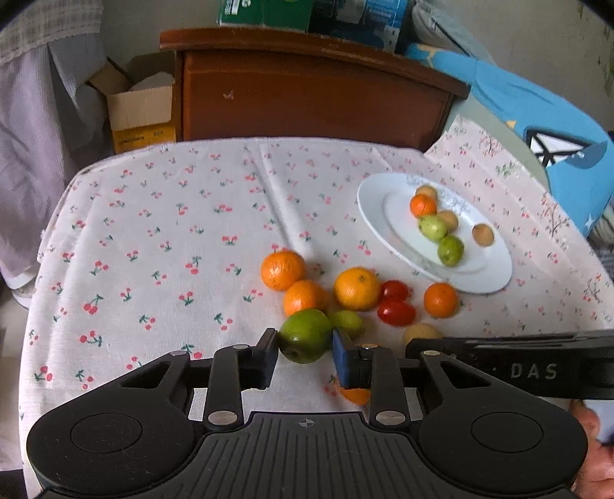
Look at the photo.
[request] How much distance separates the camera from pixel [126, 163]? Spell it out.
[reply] twenty-nine centimetres
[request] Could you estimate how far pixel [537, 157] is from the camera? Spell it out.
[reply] twenty-nine centimetres
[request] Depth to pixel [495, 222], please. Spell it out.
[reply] thirty-six centimetres
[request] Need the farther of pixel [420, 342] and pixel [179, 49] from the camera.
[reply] pixel [179, 49]
